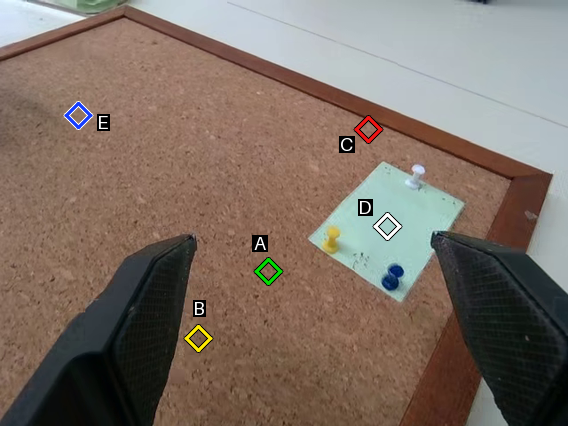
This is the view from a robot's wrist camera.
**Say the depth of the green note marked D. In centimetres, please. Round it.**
18 centimetres

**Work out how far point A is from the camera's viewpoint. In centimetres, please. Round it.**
16 centimetres

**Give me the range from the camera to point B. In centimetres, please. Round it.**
14 centimetres

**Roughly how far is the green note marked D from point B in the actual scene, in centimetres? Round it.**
10 centimetres

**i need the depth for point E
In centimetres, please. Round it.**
23 centimetres

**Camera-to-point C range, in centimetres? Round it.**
23 centimetres

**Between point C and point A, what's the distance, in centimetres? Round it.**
12 centimetres

